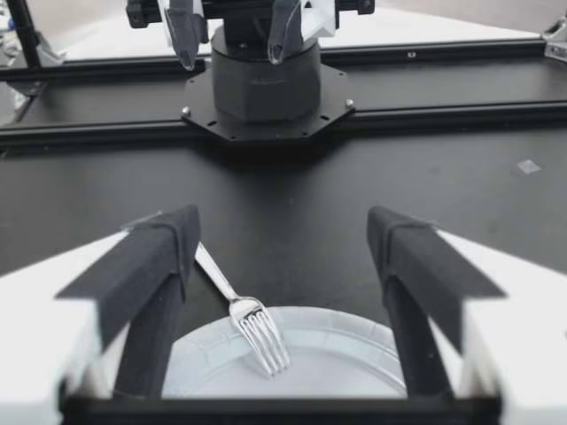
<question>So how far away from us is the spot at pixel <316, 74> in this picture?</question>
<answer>63.0 centimetres</answer>
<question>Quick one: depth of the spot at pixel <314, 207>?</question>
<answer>55.3 centimetres</answer>
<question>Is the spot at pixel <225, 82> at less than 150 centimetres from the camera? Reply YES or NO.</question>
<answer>YES</answer>
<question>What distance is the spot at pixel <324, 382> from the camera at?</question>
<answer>40.5 centimetres</answer>
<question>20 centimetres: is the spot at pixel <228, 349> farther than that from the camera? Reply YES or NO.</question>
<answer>YES</answer>
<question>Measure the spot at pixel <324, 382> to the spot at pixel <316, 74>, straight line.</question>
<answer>35.9 centimetres</answer>
